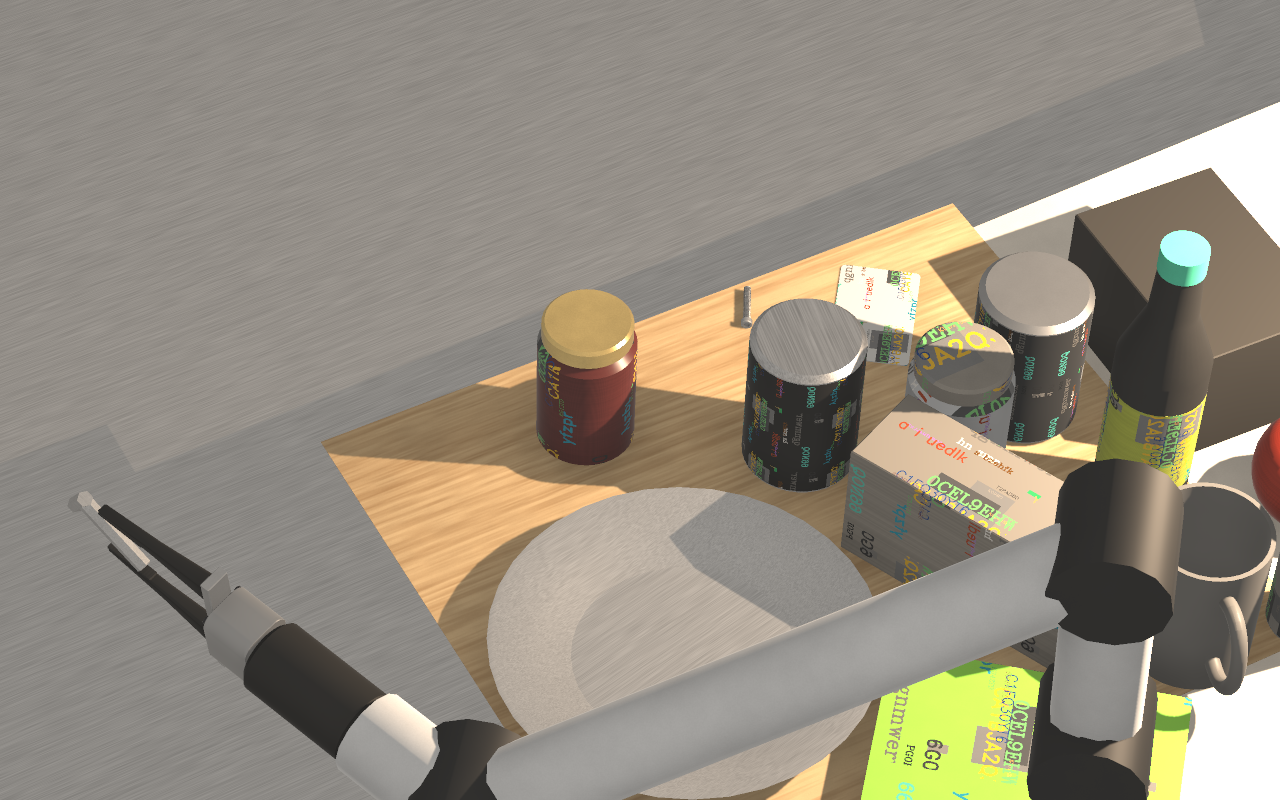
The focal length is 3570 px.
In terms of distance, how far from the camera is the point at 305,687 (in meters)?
1.864

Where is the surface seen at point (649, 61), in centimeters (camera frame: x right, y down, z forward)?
(1.0, -34.7, 365.7)

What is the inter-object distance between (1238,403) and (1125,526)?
552mm

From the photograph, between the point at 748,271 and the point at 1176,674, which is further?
the point at 748,271

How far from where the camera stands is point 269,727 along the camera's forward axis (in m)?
3.073

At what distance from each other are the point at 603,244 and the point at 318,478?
0.402m

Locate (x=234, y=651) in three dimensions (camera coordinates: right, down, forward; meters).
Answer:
(-0.213, 0.132, 1.880)

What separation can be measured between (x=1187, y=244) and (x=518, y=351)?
4.377 feet

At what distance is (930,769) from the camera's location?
6.930 feet

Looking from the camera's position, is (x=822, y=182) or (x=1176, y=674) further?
(x=822, y=182)

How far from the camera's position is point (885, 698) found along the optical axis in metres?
2.147

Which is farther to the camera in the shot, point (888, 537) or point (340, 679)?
point (888, 537)

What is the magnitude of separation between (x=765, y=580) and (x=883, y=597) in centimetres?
42.1

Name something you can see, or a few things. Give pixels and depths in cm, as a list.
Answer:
- jar (586, 377): 222.9 cm
- card (881, 309): 239.7 cm

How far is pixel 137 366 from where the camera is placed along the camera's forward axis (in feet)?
10.998

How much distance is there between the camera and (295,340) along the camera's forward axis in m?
3.380

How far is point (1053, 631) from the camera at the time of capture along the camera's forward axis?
2.168 metres

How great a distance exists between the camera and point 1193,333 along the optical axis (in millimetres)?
2153
